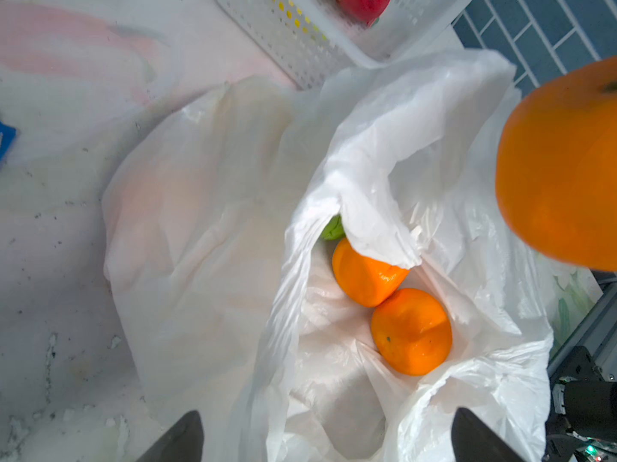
**sideways offset the white perforated basket at [289, 14] vs gripper
(Unit: inches)**
left by 1.5 in

**How far in front of the tool tip does the white perforated basket at [289, 14] sit along the gripper's axis, ignoring sideways offset, in inches?**
11.4 in

